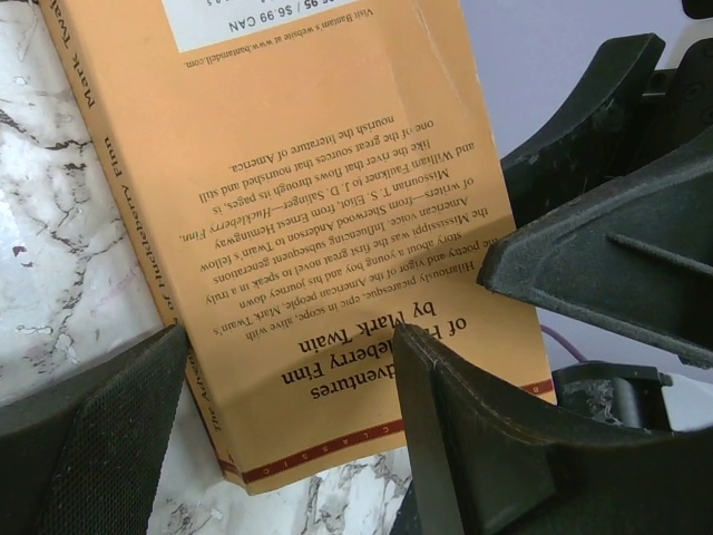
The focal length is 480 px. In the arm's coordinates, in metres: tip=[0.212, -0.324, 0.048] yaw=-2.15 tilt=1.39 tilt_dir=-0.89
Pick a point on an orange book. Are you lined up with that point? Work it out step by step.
Orange book: at (285, 116)
Going straight down, the gripper lands at: (288, 333)
Offset right in the image ≈ -0.026 m
Offset up in the image ≈ 0.057 m
Image right, in the arm's axes = (cos(yaw), sin(yaw)) = (cos(-2.15), sin(-2.15)) = (-0.547, -0.837)
Image up, in the arm's axes = (-sin(yaw), cos(yaw)) = (0.837, -0.547)
Move = offset right × image right + offset up × image up = -0.026 × (-0.547, -0.837) + 0.057 × (0.837, -0.547) = (0.062, -0.009) m
Target = tip + move = (0.212, -0.324) + (0.062, -0.009) = (0.274, -0.333) m
Length of the move = √(0.062² + (-0.009)²) = 0.063 m
Lined up (within 0.02 m)? 0.063 ≥ 0.02, so no
